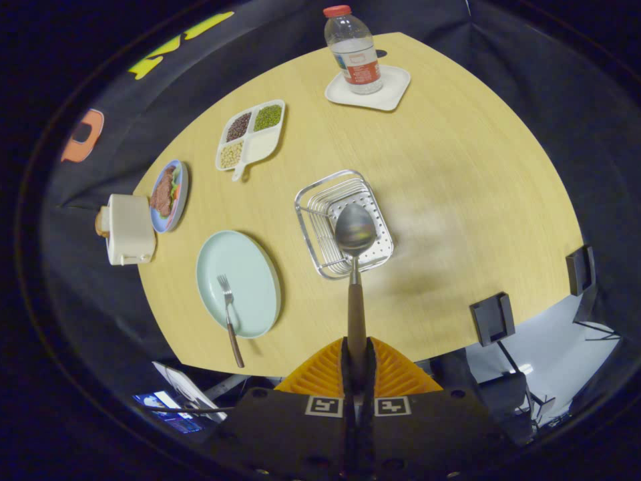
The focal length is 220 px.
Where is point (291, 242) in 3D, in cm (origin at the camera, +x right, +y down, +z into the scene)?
(-4.4, 0.3, 32.2)

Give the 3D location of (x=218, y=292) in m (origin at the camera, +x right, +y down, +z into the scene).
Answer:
(-0.204, 0.111, 0.374)

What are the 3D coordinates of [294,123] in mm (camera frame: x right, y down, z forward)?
(-61, -243, 336)

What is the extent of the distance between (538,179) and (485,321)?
26.6 centimetres

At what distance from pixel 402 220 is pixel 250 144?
1.036 feet

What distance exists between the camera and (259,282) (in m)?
0.336

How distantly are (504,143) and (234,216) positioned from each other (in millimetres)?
480

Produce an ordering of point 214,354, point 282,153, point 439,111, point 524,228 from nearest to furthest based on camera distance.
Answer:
point 524,228
point 439,111
point 282,153
point 214,354

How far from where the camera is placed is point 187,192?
1.414 feet

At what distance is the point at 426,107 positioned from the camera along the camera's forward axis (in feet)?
0.819

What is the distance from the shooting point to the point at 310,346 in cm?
30.5

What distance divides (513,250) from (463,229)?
8.6cm

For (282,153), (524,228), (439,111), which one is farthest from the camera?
(282,153)

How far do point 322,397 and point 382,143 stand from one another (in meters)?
0.330

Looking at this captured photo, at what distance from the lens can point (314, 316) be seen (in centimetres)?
30.4

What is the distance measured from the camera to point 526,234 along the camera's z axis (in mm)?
194

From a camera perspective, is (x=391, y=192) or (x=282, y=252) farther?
(x=282, y=252)

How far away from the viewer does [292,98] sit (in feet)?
1.124

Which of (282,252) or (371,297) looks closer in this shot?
(371,297)

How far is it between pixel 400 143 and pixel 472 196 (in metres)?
0.134

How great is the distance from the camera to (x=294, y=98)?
1.117 feet

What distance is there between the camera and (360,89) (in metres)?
0.266
